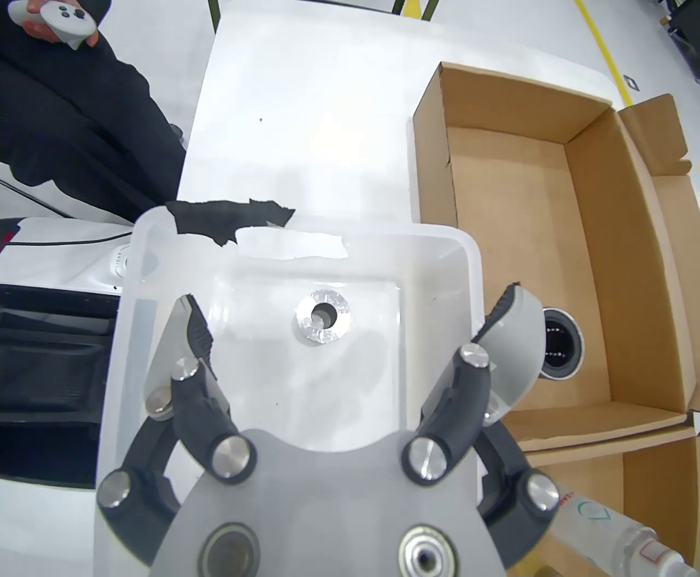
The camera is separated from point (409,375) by 9.0 in.
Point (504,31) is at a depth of 49.3 in.
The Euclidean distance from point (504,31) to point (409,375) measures 74.7 in.
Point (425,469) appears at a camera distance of 2.1 in.
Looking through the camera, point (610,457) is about 9.2 in away.
